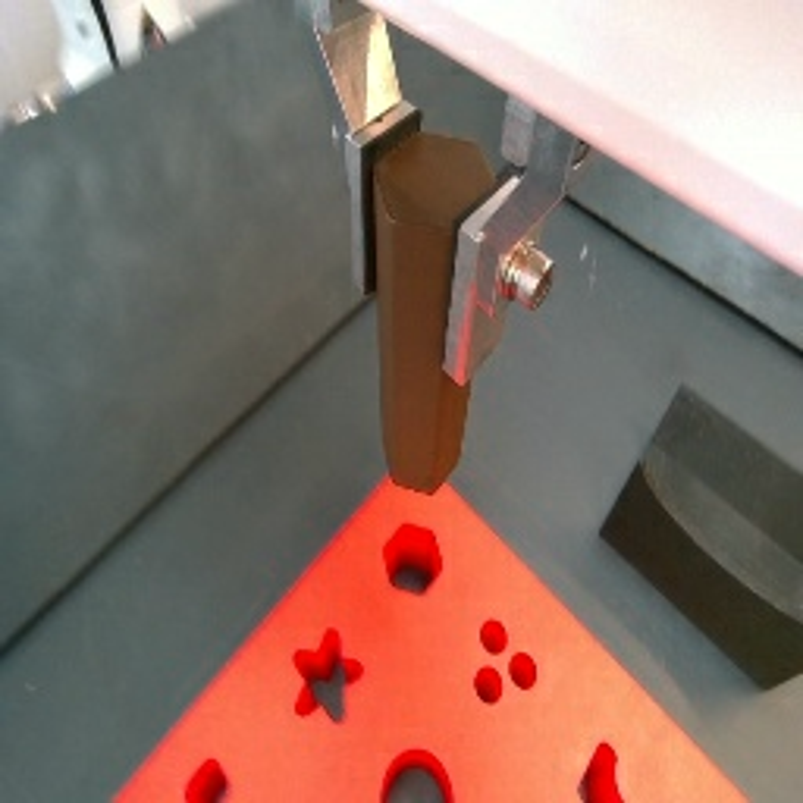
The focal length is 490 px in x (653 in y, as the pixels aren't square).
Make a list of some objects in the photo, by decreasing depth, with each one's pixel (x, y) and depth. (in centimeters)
- black block: [707, 512], 35.0 cm
- red board with holes: [415, 638], 27.3 cm

